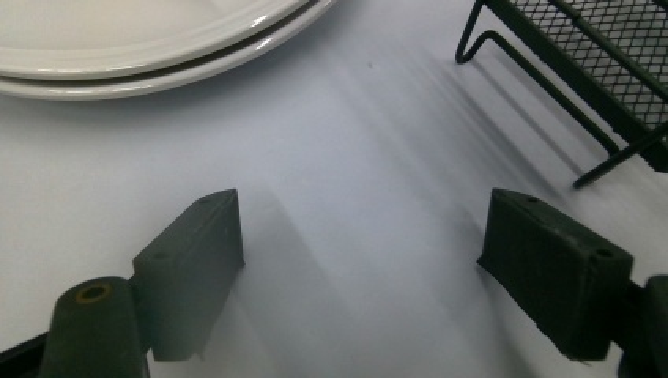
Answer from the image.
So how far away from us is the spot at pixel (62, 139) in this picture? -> 12.3cm
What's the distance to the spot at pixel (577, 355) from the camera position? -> 6.2cm
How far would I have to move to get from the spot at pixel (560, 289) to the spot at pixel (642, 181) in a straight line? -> 8.0cm
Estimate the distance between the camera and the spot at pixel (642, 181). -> 11.3cm
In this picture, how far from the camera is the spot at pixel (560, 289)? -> 6.4cm
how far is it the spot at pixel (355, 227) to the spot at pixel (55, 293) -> 9.1cm
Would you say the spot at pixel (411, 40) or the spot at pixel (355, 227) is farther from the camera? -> the spot at pixel (411, 40)
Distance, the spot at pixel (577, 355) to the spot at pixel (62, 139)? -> 16.2cm
